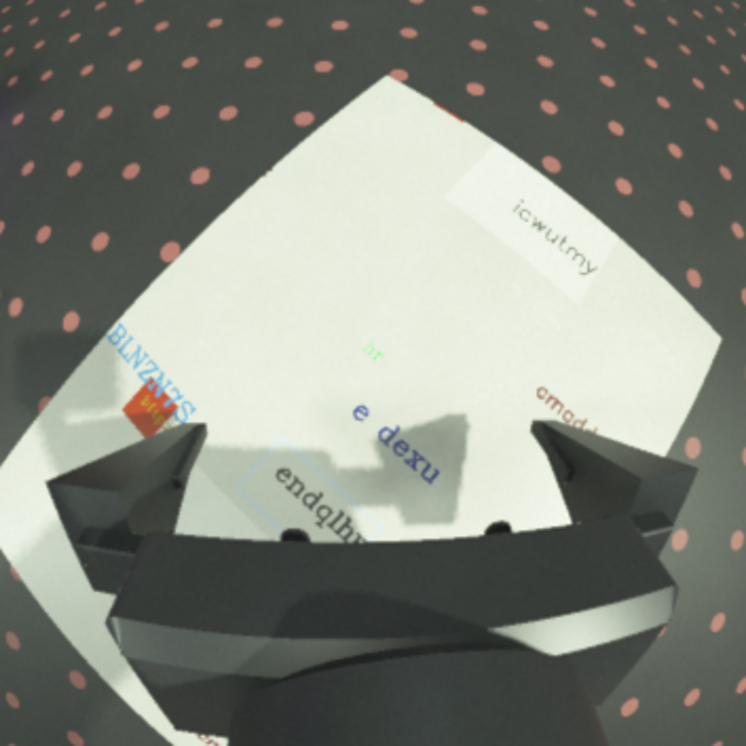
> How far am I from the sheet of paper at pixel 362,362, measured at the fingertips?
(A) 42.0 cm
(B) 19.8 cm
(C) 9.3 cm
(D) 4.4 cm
D
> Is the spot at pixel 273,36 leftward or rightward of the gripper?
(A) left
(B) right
A
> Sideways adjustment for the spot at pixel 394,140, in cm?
right 1.6 cm
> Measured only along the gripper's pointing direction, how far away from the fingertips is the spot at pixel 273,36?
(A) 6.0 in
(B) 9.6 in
A
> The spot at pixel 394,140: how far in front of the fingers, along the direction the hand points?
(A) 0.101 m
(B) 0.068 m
A
